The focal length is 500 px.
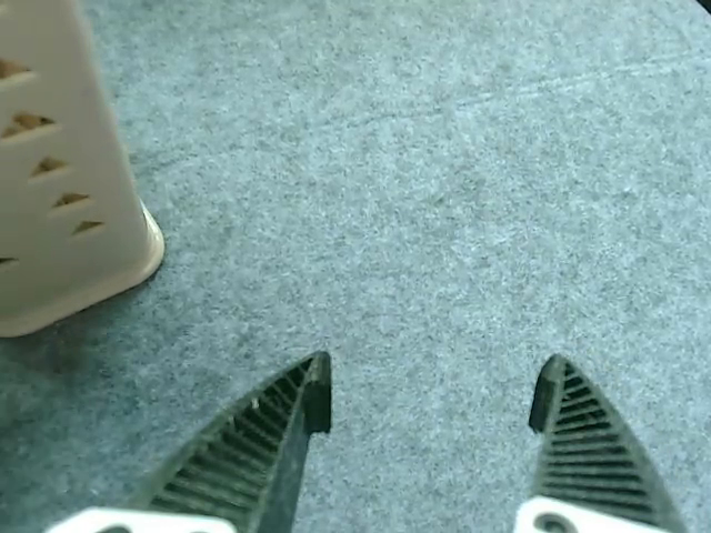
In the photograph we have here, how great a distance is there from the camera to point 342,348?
0.675ft

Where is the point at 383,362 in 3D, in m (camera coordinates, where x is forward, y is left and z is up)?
(0.207, -0.007, -0.039)

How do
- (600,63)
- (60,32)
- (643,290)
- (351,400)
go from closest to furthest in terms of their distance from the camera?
(60,32) < (351,400) < (643,290) < (600,63)

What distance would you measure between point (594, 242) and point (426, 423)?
13.2 cm

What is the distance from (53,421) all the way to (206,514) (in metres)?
0.127

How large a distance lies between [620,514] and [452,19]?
29.7 cm

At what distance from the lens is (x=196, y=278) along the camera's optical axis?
0.204 m

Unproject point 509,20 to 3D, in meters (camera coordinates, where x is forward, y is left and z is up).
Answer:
(0.318, -0.089, 0.156)

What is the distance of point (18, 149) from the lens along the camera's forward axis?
0.124 m

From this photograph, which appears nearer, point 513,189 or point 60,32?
point 60,32

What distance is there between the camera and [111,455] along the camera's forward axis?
17.3cm

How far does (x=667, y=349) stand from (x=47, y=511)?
26.2 centimetres

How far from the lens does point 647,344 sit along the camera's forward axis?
0.783ft

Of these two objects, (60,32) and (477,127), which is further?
(477,127)

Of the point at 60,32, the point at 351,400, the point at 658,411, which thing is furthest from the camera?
the point at 658,411

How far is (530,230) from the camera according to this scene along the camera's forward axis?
0.252 metres

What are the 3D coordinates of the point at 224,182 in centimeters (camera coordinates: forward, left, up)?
(22.5, 6.4, 3.8)

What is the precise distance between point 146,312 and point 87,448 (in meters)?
0.051

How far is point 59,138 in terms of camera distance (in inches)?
5.09

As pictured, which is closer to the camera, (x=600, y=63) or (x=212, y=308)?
(x=212, y=308)

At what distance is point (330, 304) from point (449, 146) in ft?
0.365

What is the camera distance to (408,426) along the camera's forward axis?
0.651 ft

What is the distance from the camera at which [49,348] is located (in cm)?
18.2
